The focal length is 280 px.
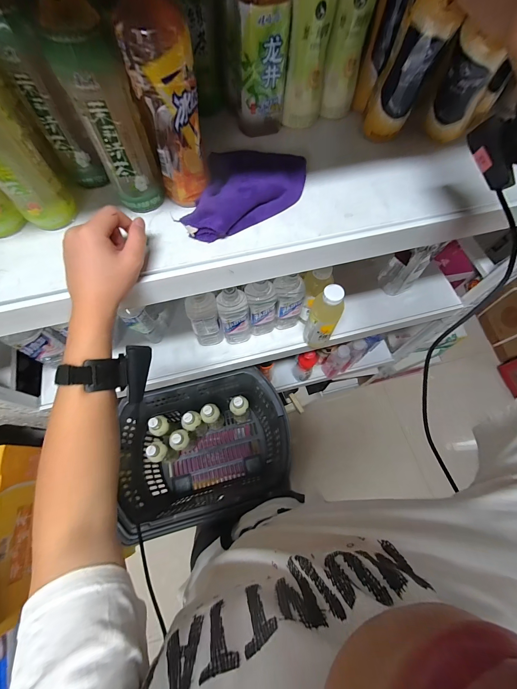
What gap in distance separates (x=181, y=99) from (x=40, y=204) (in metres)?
0.215

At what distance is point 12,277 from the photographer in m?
0.356

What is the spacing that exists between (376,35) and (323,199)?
252 mm

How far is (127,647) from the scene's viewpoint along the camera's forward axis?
0.703 ft

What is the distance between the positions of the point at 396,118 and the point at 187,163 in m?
0.315

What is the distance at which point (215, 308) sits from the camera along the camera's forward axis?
58.1 cm

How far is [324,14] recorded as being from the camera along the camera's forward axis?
342mm

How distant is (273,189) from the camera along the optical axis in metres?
0.370

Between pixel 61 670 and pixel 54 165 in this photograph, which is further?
pixel 54 165

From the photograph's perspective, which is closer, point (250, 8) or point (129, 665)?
point (129, 665)

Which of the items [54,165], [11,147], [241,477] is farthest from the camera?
[241,477]

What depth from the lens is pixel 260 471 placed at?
1.014m

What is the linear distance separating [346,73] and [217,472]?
111.4cm

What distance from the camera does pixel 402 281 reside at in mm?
702

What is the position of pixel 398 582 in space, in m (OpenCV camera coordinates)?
(0.103, 0.176, 0.204)

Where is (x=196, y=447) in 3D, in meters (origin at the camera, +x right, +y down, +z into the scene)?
(-0.236, 0.394, 1.052)

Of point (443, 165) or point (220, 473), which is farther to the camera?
point (220, 473)

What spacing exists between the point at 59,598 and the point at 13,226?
42.5 cm

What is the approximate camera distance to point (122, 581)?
0.248 m

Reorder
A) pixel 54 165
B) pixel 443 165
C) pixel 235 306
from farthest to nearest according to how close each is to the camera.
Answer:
pixel 235 306 → pixel 443 165 → pixel 54 165

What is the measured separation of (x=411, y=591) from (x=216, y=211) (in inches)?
16.10

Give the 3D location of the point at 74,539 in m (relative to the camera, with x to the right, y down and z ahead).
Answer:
(-0.173, 0.183, 0.259)

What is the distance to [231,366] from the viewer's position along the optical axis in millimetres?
821
